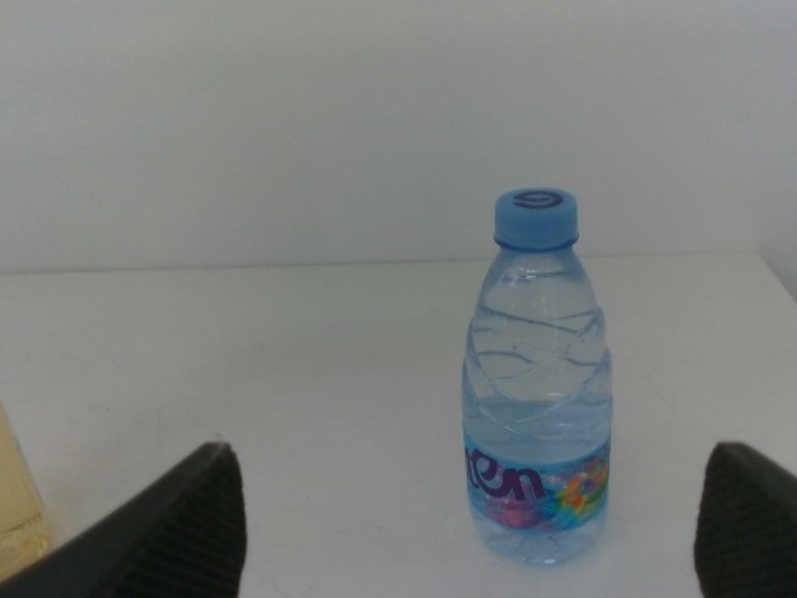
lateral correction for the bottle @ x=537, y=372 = 1.4 inches right.
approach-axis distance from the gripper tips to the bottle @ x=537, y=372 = 6.7 inches.
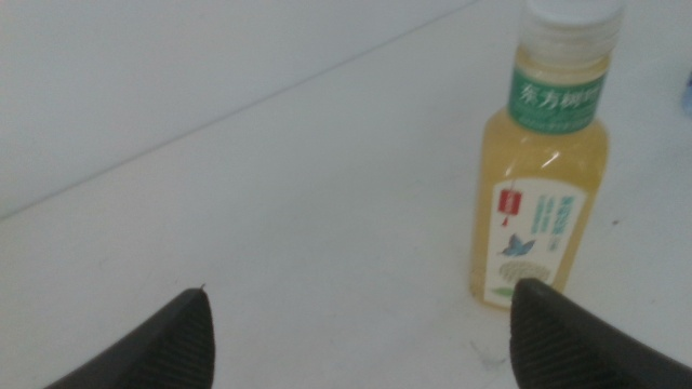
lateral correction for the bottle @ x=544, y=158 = 3.7 inches right.
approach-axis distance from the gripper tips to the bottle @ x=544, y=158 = 5.2 inches.
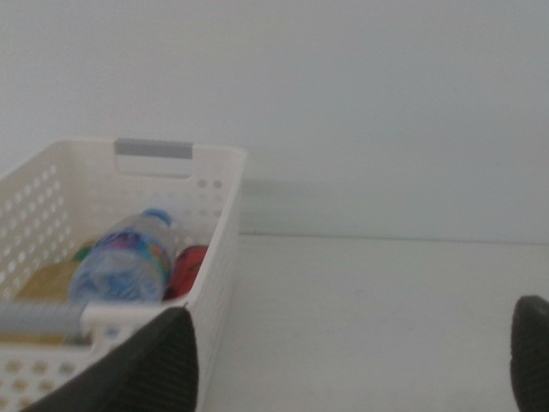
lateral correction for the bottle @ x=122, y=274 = 6.5 inches left.
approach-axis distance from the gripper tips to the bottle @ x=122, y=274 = 9.8 inches.
